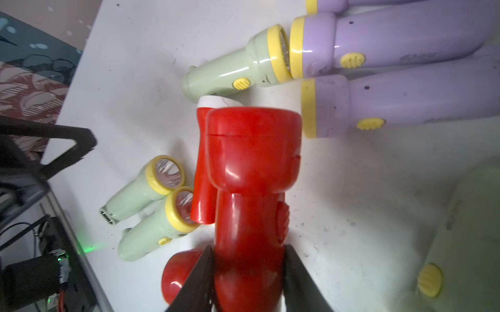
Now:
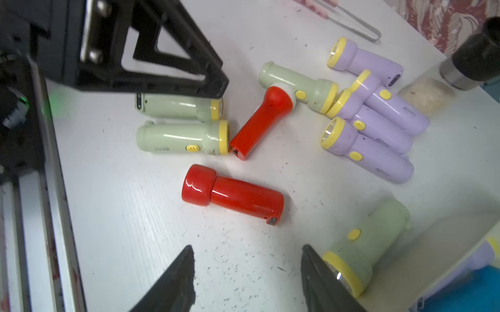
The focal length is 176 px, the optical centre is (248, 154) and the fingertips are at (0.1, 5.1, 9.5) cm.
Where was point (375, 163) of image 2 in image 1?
[416, 113]
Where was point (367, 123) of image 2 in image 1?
[366, 46]
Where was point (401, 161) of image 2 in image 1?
[478, 66]
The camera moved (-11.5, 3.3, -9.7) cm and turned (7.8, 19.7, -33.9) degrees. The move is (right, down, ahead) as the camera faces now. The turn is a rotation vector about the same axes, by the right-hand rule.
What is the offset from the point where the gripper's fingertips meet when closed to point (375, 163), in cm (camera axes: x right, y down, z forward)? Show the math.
In image 1: (416, 113)
Lens distortion: small
Corrected for the turn = (416, 113) rotated by (-7.8, -19.7, 33.9) degrees = (319, 207)
Shift in x = 319 - 375 = -56 px
Pixels from centre = 319 - 248 = 71 px
Depth = (focal length * move right - pixels from centre * move ahead) / shift = (176 * (-11.5) - 71 * (-9.7)) / (-56) = (-2024 - (-688.7)) / (-56) = -1335.3 / (-56) = 23.8 cm
Right of the camera = (x - centre x) * depth / focal length = (375 - 248) * 23.8 / 176 = 17.2 cm
Down from the camera = (y - centre y) * depth / focal length = (163 - 154) * 23.8 / 176 = 1.2 cm
From the fingertips = (right, down, depth) - fingertips = (17.2, 1.2, 23.8) - (0.1, 5.1, 9.5) = (17.1, -3.9, 14.3) cm
Between the fingers? no
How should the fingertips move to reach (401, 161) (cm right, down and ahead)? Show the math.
In image 1: (478, 66)
Lens distortion: small
Corrected for the turn = (478, 66) rotated by (-7.8, -19.7, 33.9) degrees = (363, 199)
Shift in x = 363 - 401 = -38 px
Pixels from centre = 363 - 248 = 115 px
Depth = (focal length * move right - pixels from centre * move ahead) / shift = (176 * (-11.5) - 115 * (-9.7)) / (-38) = (-2024 - (-1115.5)) / (-38) = -908.5 / (-38) = 23.9 cm
Right of the camera = (x - centre x) * depth / focal length = (401 - 248) * 23.9 / 176 = 20.8 cm
Down from the camera = (y - centre y) * depth / focal length = (161 - 154) * 23.9 / 176 = 1.0 cm
From the fingertips = (right, down, depth) - fingertips = (20.8, 1.0, 23.9) - (0.1, 5.1, 9.5) = (20.7, -4.1, 14.4) cm
Between the fingers? no
